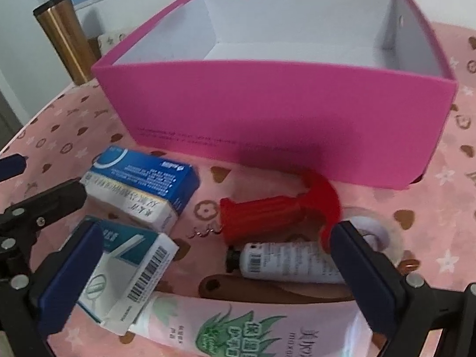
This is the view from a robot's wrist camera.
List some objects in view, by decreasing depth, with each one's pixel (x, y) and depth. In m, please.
1. white wall socket: [107, 41], 0.527 m
2. blue white medicine box: [153, 191], 0.209 m
3. red toy hammer: [240, 222], 0.168 m
4. brown wooden handle: [227, 288], 0.151 m
5. clear tape roll: [388, 236], 0.140 m

